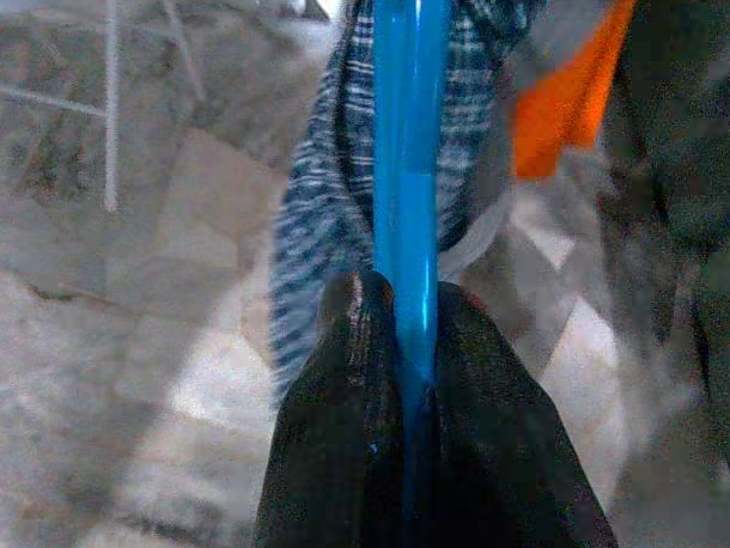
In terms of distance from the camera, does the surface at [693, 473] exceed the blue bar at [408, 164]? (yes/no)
yes
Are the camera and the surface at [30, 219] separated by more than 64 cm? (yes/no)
yes
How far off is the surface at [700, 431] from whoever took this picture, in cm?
85.8 cm
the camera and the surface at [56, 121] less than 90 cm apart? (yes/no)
no
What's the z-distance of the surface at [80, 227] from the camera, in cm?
93.7 cm
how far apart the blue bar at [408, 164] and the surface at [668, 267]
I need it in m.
1.178 m
